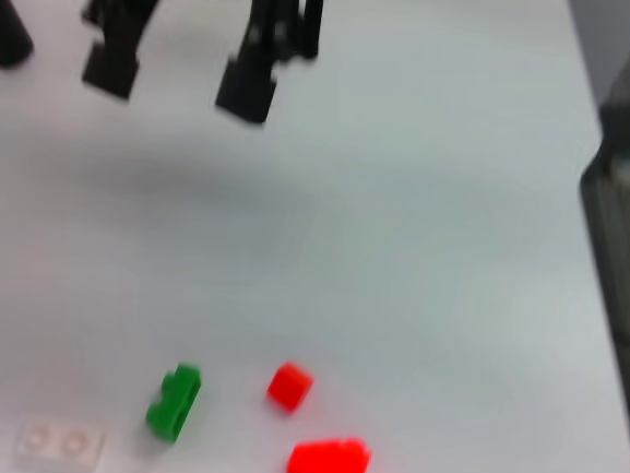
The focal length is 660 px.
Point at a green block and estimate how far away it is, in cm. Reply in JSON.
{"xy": [166, 415], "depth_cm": 28.4}
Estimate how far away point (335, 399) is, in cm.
31.2
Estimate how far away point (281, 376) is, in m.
0.301
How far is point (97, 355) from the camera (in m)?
0.311
